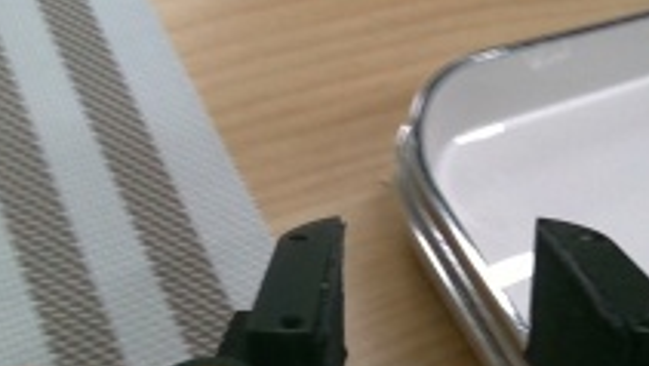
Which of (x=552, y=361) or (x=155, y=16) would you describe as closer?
(x=552, y=361)

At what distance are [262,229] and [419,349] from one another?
0.043m

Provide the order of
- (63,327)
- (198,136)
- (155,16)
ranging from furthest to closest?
(155,16) > (198,136) > (63,327)

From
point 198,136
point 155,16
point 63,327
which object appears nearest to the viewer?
point 63,327

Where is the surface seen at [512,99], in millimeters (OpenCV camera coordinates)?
(49, -21, 172)

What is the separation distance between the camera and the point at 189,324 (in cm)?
13.1

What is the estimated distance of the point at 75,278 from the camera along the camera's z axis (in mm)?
133

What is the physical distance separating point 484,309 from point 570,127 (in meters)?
0.083

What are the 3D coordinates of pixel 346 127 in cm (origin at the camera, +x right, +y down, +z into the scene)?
(0.6, -1.4, 16.8)

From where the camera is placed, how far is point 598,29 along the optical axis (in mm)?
172

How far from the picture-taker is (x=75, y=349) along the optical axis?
0.125 meters

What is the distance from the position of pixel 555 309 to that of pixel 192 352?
2.81 inches

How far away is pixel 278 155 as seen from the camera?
0.159m

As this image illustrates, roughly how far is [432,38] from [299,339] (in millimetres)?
138

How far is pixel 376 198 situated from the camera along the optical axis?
0.157 m

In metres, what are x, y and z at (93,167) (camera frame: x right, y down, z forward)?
(-0.049, -0.003, 0.149)

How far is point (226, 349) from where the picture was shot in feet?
0.270

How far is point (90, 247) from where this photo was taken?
5.41 inches

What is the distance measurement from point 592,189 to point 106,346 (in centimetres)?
12.1

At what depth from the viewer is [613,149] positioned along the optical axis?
0.175m

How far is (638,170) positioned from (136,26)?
13.6cm

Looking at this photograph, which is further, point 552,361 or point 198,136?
point 198,136

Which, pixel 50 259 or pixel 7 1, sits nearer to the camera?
pixel 50 259
